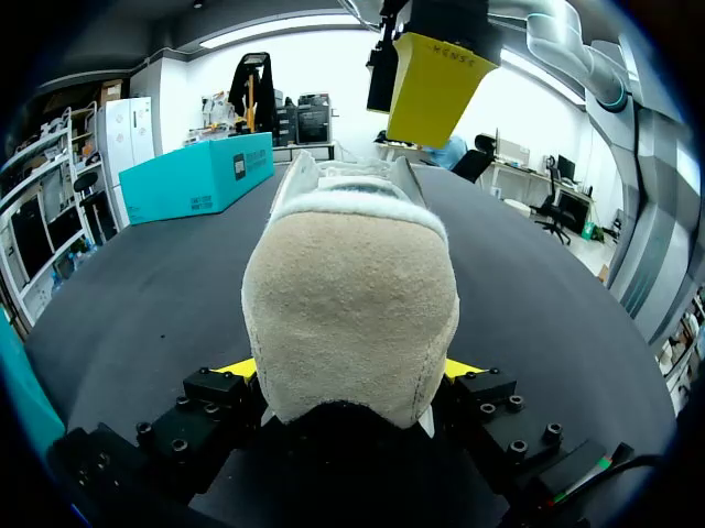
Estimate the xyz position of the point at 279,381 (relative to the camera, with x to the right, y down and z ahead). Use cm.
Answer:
(-2.0, 3.1, 5.7)

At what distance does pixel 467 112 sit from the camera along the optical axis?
238.8 centimetres

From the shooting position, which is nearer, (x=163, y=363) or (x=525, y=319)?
(x=163, y=363)

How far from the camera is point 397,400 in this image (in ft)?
0.187

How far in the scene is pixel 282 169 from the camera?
2.415ft

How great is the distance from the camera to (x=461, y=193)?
1.719ft

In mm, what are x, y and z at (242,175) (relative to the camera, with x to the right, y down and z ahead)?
(-242, -212, 452)

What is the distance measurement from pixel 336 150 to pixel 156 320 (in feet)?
9.995

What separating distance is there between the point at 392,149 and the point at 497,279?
8.345ft

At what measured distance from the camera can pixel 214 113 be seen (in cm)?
232.9

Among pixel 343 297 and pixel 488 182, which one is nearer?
pixel 343 297

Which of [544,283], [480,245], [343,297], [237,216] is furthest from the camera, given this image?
[237,216]

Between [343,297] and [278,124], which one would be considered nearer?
[343,297]

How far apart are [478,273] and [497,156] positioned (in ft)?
11.490

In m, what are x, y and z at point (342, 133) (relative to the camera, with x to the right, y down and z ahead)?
(-0.111, -1.734, 2.602)

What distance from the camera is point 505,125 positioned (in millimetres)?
2429

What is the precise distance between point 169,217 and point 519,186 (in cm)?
421.2

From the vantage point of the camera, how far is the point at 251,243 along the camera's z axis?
0.275m

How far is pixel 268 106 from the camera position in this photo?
5.885 ft

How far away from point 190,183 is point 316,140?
242.7 centimetres

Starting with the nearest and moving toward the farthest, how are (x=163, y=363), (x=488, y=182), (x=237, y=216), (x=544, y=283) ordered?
(x=163, y=363) → (x=544, y=283) → (x=237, y=216) → (x=488, y=182)

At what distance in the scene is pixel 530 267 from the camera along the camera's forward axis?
24.0 centimetres

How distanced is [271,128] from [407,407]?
2.591 metres
